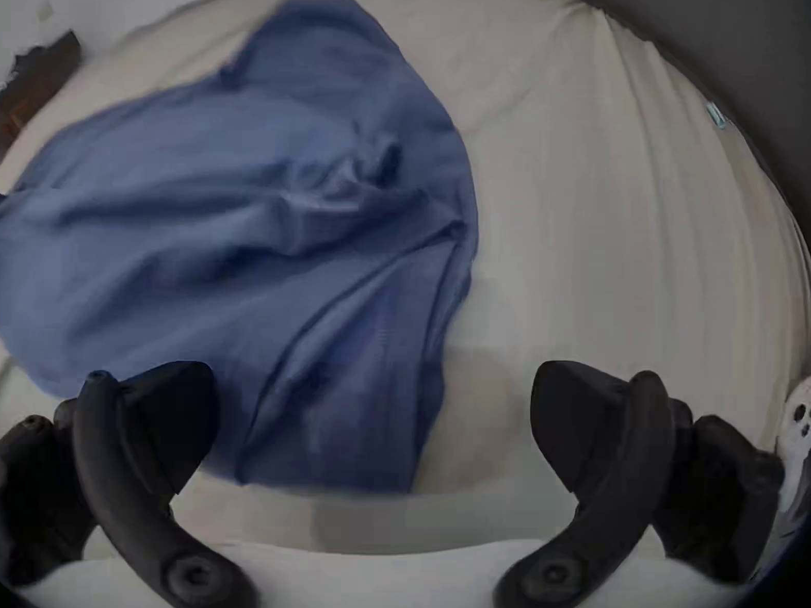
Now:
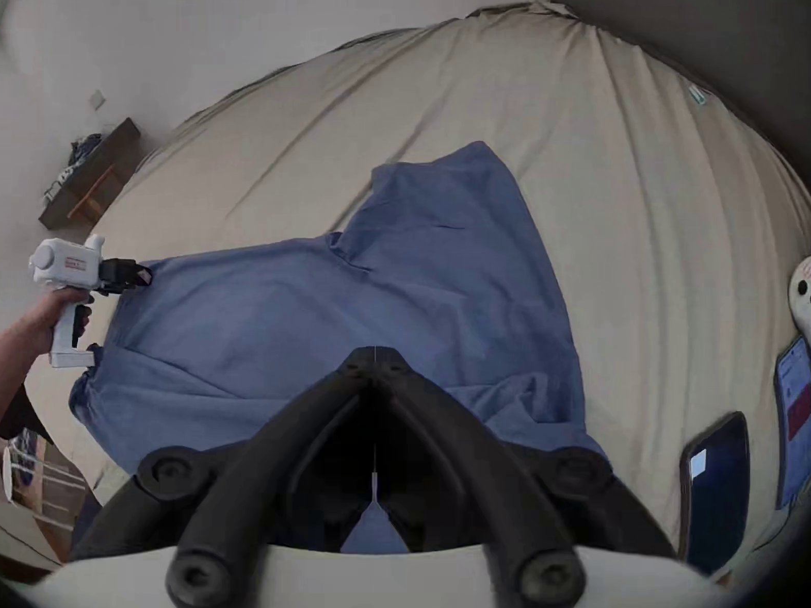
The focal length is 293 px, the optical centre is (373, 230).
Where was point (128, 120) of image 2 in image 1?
[70, 32]
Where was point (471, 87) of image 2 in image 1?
[423, 20]
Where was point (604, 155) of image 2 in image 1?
[601, 147]
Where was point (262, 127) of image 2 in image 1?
[172, 43]
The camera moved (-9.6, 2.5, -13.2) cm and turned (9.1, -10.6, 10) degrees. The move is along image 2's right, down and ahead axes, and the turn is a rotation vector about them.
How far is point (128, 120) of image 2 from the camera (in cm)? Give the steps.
Match in image 1: (70, 32)
Lens distortion: too large to triangulate
Estimated depth ≈ 129.6 cm
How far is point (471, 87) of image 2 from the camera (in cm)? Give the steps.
Match in image 1: (423, 20)
Lens distortion: too large to triangulate
Estimated depth ≈ 47.1 cm
